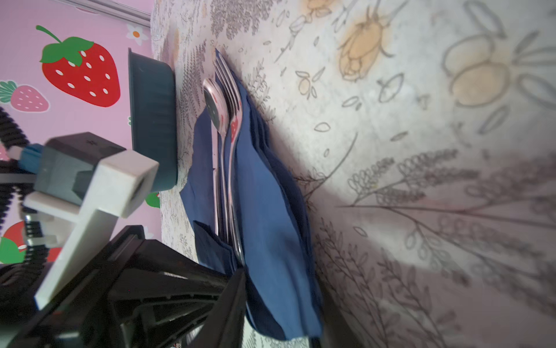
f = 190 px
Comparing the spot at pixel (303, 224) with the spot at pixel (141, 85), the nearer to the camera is the spot at pixel (303, 224).
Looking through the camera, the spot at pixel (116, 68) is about 24.7 in away.
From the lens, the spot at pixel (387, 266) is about 2.7 in away.
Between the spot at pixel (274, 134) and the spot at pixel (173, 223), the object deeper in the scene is the spot at pixel (173, 223).
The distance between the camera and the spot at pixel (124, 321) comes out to 4.7 in.
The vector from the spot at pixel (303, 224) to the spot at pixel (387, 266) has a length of 1.6 in.
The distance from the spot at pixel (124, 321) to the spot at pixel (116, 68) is 30.1 in.
